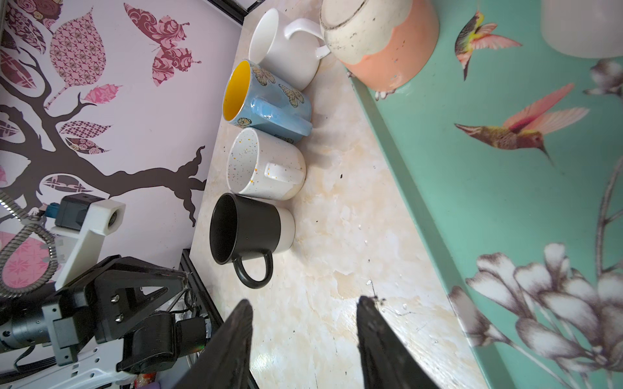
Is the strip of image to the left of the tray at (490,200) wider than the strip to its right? yes
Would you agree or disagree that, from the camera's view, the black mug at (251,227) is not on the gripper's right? agree
